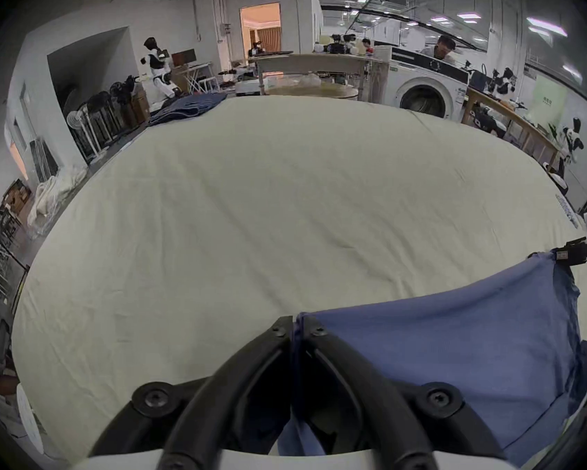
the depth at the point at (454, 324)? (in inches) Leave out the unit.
5.0
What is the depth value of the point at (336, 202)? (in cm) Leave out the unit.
26.3
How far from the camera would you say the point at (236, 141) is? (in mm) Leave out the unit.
381
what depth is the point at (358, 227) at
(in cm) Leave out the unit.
23.6
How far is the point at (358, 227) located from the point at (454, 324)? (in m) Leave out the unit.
0.156
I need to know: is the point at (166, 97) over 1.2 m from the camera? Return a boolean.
True
